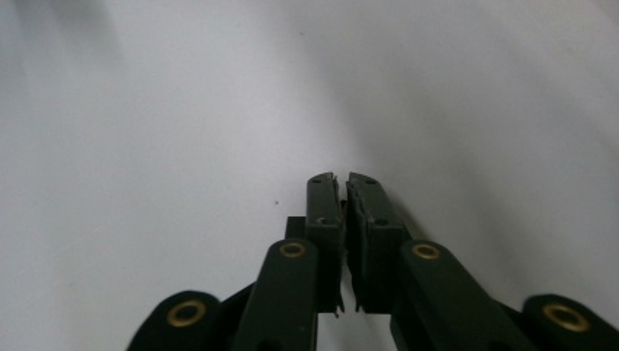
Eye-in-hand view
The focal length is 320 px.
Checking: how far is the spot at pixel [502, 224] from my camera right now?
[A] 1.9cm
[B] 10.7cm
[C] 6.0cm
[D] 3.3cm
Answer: B
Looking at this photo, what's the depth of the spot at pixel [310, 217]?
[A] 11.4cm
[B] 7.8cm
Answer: B
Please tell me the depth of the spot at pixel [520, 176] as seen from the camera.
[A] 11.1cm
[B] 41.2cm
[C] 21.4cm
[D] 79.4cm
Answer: A
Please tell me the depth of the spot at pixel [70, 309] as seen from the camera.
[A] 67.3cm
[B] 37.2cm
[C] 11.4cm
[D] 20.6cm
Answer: C
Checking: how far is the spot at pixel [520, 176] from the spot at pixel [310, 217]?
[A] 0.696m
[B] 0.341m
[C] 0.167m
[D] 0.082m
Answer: D
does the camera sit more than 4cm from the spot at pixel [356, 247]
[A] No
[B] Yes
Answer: B
